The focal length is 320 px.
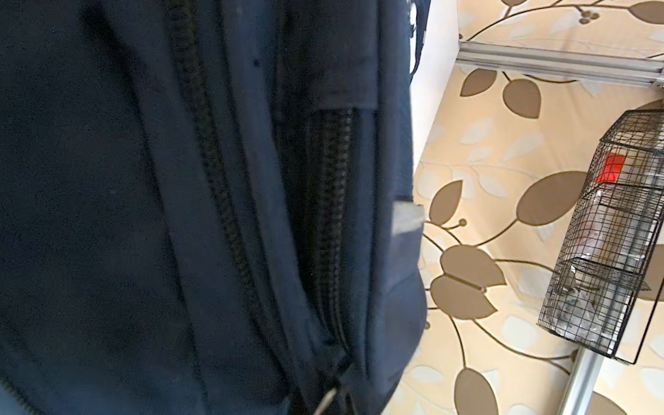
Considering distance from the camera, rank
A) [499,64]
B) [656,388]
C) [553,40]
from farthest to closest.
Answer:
1. [499,64]
2. [553,40]
3. [656,388]

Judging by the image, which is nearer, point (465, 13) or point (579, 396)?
point (579, 396)

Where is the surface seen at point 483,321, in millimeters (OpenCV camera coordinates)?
(319, 226, 682)

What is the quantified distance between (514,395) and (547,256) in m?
0.267

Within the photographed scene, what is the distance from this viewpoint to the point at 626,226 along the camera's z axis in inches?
21.65

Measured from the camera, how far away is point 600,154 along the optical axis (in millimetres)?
584

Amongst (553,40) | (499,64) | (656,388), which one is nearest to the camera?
(656,388)

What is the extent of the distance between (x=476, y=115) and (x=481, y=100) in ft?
0.110

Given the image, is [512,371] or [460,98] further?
[460,98]

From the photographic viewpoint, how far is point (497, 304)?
2.224ft

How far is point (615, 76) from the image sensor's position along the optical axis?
2.173ft

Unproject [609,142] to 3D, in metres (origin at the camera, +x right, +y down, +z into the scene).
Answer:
(0.484, -0.105, 0.583)

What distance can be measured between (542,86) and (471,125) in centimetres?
15.6

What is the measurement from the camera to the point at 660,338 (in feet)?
1.856

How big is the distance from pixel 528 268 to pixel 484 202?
0.507 feet

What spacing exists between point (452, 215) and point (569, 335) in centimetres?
31.2

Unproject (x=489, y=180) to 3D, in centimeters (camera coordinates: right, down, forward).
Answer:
(35.0, -5.4, 73.3)

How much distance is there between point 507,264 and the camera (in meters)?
0.686

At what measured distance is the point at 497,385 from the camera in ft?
2.124

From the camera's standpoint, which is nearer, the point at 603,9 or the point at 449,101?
the point at 603,9

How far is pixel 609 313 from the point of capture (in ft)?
1.668

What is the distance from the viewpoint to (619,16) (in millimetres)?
575

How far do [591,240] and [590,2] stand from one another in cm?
37.6
